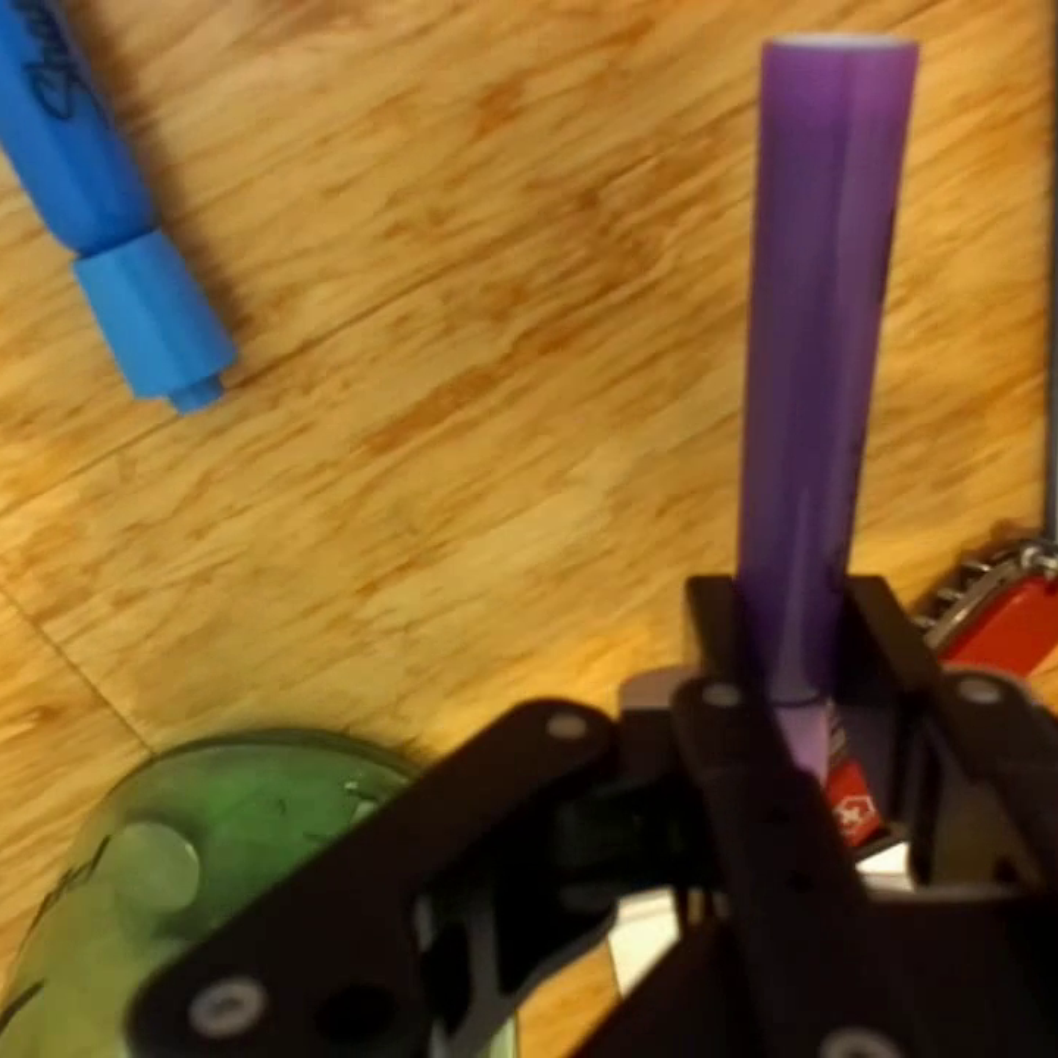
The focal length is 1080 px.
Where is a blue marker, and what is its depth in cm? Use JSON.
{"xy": [13, 49], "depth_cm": 14.9}
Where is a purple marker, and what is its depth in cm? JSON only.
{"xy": [836, 78], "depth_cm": 11.6}
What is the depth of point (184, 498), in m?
0.199
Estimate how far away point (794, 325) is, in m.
0.132
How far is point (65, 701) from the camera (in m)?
0.216
